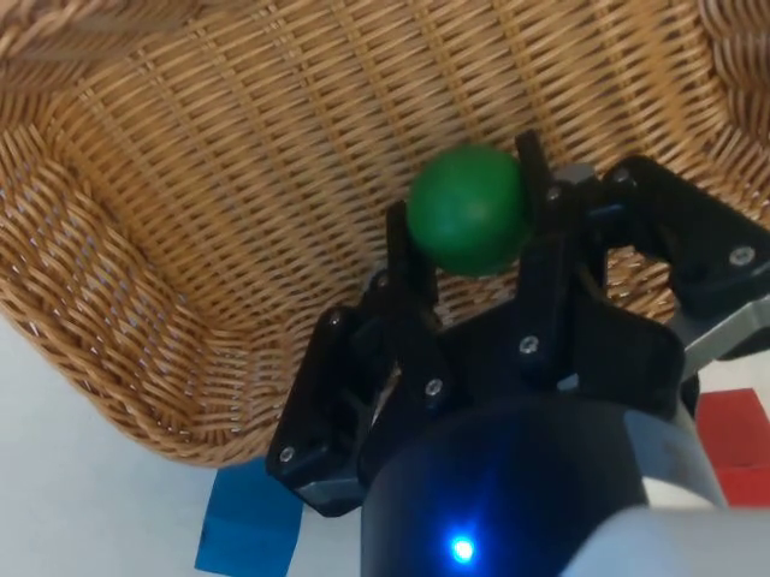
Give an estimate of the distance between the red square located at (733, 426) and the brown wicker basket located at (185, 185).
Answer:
Around 0.316 metres, point to point.
